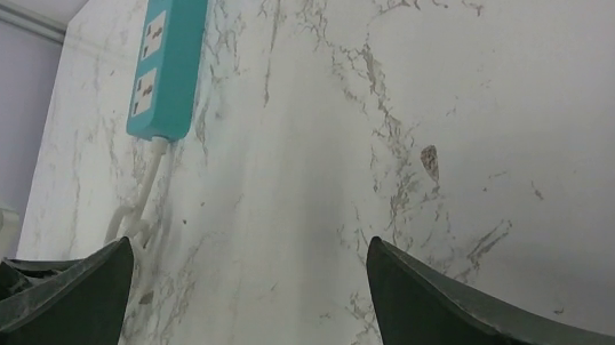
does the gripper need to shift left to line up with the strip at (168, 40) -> yes
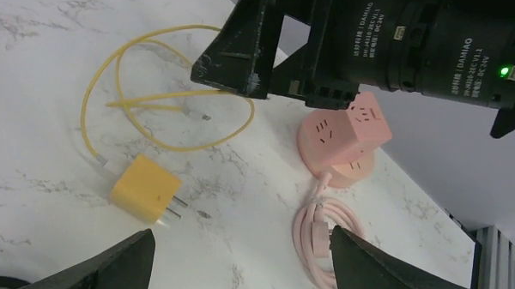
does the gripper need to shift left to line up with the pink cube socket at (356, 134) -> no
